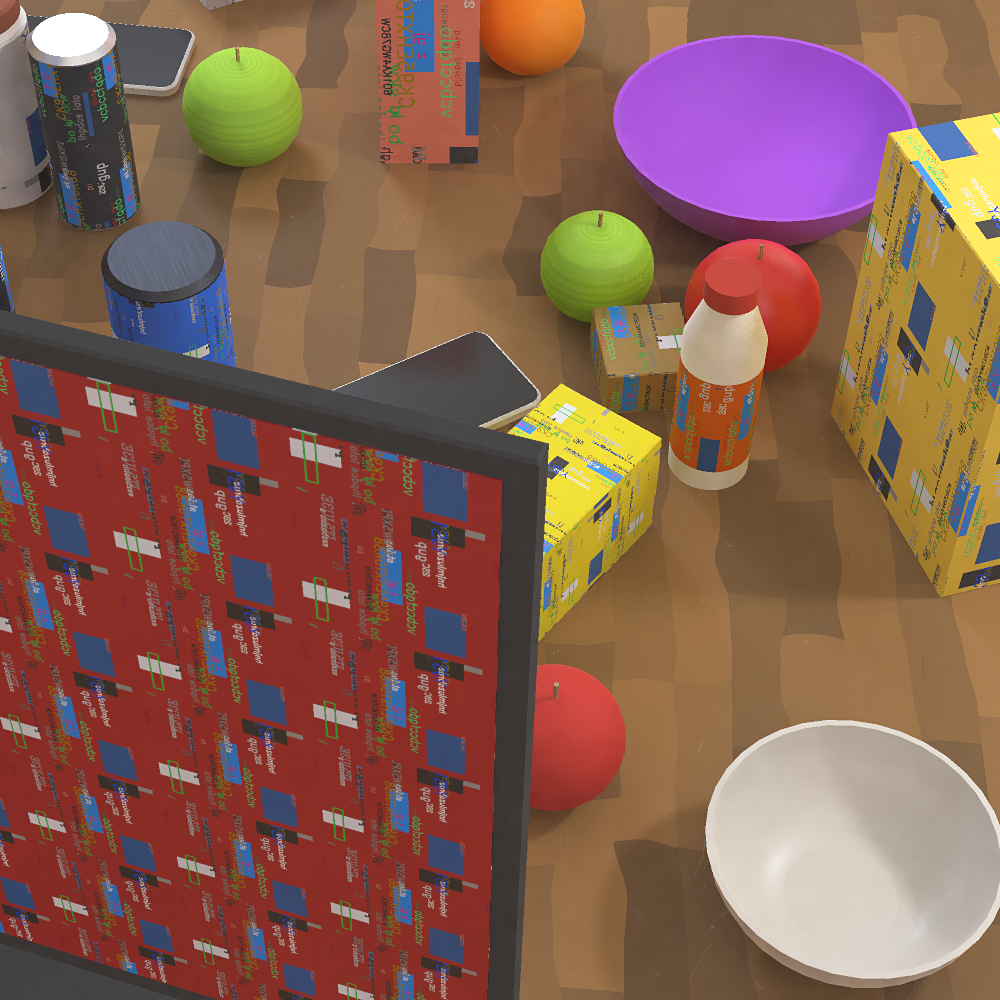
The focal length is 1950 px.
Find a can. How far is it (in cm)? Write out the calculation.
Position in the image: (84, 120)
Endpoints: (66, 14), (107, 230)
Size in the image = √((107 − 66)² + (230 − 14)²) = 220 px
Actual size ≈ 13.9 cm
Depth = focal length × actual size ÷ size in the image = 1950 × 13.9 ÷ 220 = 123.2 cm
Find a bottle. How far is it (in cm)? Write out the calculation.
Position in the image: (719, 379)
Endpoints: (678, 368), (761, 380)
Size in the image = √((761 − 678)² + (380 − 368)²) = 84 px
Actual size ≈ 4.5 cm
Depth = focal length × actual size ÷ size in the image = 1950 × 4.5 ÷ 84 = 104.5 cm
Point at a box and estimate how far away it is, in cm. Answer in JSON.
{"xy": [637, 355], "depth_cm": 114.0}
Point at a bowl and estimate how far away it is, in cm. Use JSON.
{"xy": [854, 853], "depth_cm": 94.7}
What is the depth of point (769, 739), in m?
0.934
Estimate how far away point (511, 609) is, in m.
0.509
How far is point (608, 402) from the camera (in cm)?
114.3
